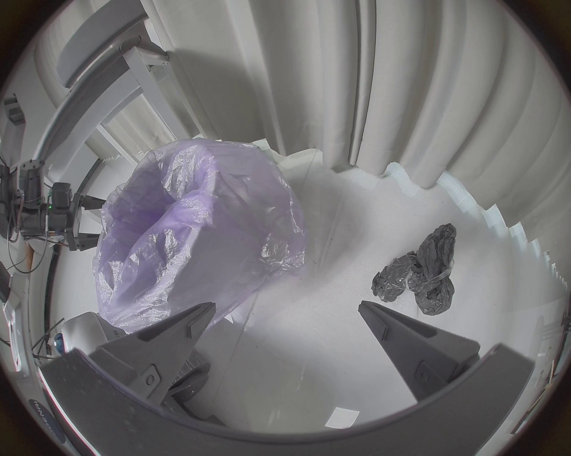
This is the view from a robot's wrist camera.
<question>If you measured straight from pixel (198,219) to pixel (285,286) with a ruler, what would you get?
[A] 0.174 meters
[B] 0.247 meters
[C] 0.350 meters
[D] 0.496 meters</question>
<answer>B</answer>
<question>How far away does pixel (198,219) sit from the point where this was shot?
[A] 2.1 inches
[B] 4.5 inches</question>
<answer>B</answer>
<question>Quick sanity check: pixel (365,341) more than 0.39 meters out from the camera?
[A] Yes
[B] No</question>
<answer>B</answer>
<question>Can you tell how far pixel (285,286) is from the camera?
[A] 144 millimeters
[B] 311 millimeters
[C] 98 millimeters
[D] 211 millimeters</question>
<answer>B</answer>
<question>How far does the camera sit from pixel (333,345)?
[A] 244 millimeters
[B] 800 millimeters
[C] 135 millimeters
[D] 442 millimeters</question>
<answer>A</answer>
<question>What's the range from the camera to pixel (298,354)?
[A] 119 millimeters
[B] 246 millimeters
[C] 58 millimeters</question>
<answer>B</answer>
